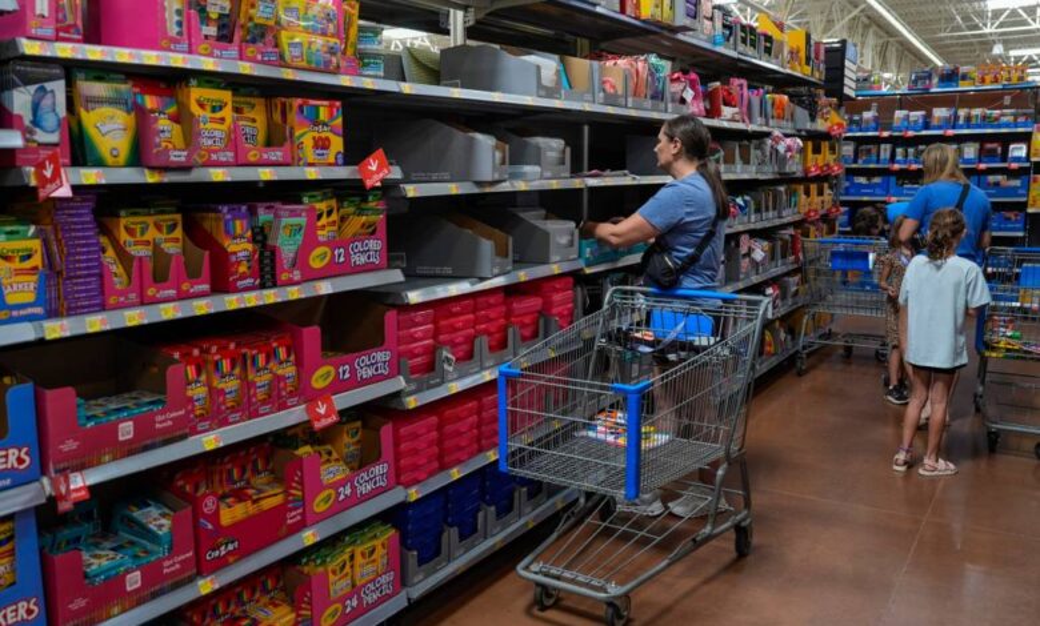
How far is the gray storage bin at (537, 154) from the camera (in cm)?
390.6
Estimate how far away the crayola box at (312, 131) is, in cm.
278.3
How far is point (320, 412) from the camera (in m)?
2.887
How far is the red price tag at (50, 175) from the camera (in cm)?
202.7
